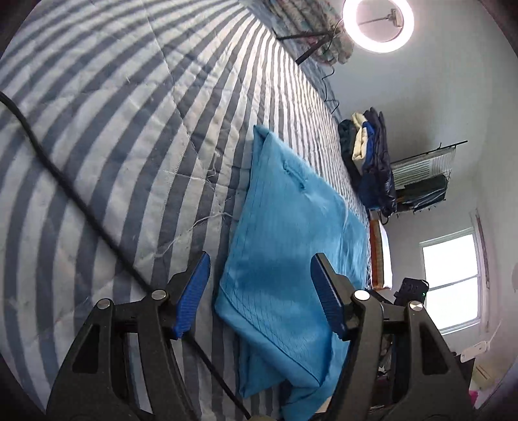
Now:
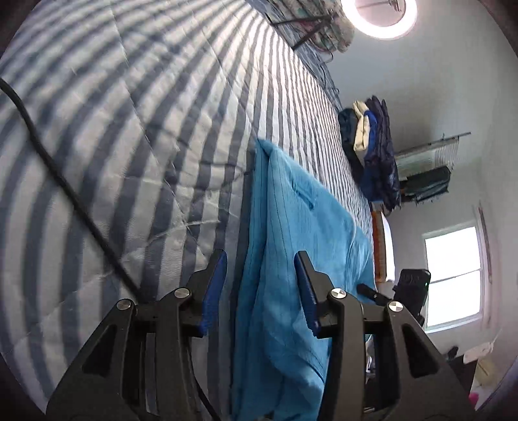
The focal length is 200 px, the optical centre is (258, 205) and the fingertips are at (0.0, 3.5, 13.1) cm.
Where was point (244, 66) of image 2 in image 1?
[259, 83]
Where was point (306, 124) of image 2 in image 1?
[310, 136]
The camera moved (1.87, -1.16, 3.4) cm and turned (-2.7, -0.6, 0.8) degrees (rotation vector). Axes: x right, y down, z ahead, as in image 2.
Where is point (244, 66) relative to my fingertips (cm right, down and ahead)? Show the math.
Same point in image 1: (259, 83)
Lens distortion: too large to triangulate
Depth ≈ 19.9 cm
Right of the camera ≈ -1.7 cm
Down from the camera ≈ -16.8 cm
From the fingertips = (right, down, depth) − fingertips = (-1.7, -16.8, 19.9) − (0.0, 3.5, 13.1) = (-1.7, -20.3, 6.8) cm
Between the fingers? no
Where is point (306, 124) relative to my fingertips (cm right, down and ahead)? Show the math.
Same point in image 1: (310, 136)
Lens distortion: small
Without the rotation = (310, 136) rotated by (2.7, 0.6, -0.8) degrees = (312, 124)
Disparity in x = 312 − 306 = 6 px, too small to triangulate
Depth ≈ 31.6 cm
Right of the camera ≈ 8.2 cm
Down from the camera ≈ -13.8 cm
From the fingertips = (right, down, depth) − fingertips = (8.2, -13.8, 31.6) − (0.0, 3.5, 13.1) = (8.2, -17.3, 18.5) cm
Between the fingers? no
